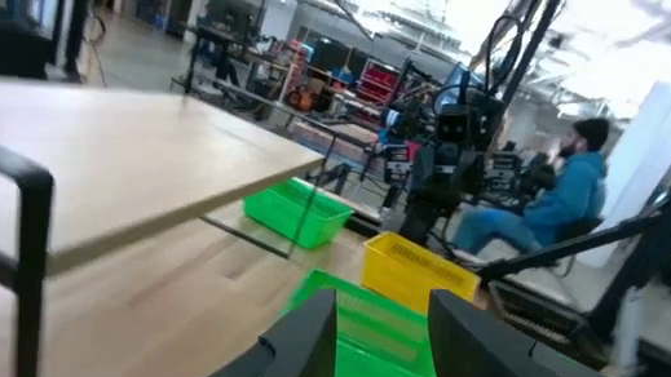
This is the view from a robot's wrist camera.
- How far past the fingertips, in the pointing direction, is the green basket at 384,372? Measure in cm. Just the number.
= 18.2
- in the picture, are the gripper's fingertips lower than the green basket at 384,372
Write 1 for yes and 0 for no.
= 0
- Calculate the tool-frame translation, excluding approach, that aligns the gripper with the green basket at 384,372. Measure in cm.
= 1.5 right, 16.3 down
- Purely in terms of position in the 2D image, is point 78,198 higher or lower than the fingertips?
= higher
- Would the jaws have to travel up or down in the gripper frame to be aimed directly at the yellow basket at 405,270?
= down
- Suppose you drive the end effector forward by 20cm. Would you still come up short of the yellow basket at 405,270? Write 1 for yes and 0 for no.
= 1
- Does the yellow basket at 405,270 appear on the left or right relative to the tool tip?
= right
